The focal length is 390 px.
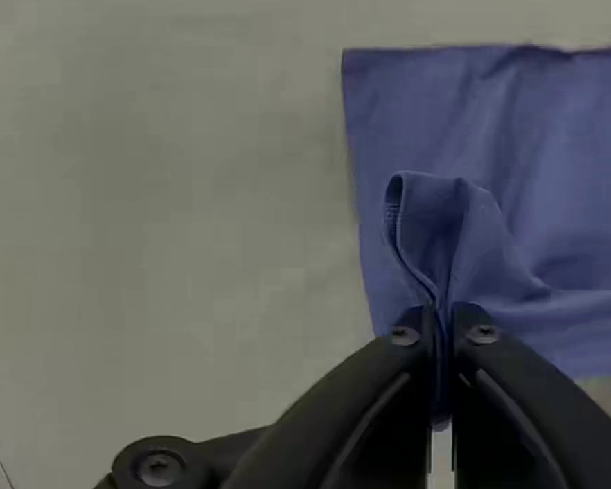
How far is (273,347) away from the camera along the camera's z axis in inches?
11.99

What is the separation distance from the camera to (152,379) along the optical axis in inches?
12.27

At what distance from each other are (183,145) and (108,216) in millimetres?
99

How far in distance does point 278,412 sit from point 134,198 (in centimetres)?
21.8

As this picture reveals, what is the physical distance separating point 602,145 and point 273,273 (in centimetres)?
32.9

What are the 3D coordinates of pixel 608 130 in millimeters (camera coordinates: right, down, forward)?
(298, -102, 297)

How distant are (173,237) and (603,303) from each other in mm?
329

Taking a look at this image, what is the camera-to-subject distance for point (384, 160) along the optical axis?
0.268 meters

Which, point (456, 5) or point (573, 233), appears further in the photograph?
point (456, 5)

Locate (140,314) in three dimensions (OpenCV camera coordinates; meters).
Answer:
(-0.141, 0.064, 0.326)

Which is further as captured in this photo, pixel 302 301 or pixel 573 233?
pixel 302 301

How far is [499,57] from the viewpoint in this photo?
1.103 ft

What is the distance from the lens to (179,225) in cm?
34.2

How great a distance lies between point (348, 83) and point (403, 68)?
0.059m

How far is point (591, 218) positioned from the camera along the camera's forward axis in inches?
8.24

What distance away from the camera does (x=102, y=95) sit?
397mm

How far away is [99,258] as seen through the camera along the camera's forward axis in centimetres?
34.5

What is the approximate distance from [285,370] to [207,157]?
19.3cm

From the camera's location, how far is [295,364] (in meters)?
0.299

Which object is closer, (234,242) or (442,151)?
(442,151)

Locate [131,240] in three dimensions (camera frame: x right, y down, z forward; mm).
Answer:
(-157, 4, 345)
